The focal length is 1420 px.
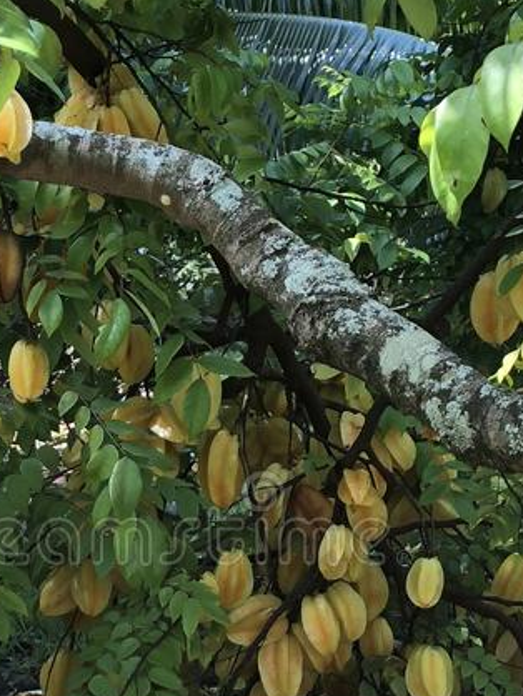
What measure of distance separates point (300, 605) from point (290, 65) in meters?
8.20

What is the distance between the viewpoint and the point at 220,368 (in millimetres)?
2114

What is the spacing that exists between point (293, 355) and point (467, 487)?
0.42 m

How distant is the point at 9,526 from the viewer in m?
2.37

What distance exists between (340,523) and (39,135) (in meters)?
1.10

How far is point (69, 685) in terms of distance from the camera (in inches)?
101

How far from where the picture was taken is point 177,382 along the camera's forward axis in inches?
86.5

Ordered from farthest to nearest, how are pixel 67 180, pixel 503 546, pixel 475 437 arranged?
1. pixel 503 546
2. pixel 67 180
3. pixel 475 437

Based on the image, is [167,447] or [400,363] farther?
[167,447]

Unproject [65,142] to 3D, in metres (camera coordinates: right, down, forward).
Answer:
(-0.26, -0.27, 1.89)

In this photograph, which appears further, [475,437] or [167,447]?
[167,447]

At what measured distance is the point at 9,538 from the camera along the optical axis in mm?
2394

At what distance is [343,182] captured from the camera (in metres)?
3.24

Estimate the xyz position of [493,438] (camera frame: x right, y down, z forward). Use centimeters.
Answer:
(20, 8, 122)

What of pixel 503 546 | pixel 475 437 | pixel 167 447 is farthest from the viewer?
pixel 503 546

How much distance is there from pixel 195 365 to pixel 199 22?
2.99ft

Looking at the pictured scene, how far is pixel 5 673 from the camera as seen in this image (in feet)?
12.4

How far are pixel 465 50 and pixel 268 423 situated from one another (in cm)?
101

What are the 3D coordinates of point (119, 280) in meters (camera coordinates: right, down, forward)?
(-0.23, -0.11, 2.29)

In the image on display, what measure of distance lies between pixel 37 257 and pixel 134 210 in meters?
0.29

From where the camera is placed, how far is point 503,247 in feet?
9.06

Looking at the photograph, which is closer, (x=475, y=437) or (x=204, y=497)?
(x=475, y=437)

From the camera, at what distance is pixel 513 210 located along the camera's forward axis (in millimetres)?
3096
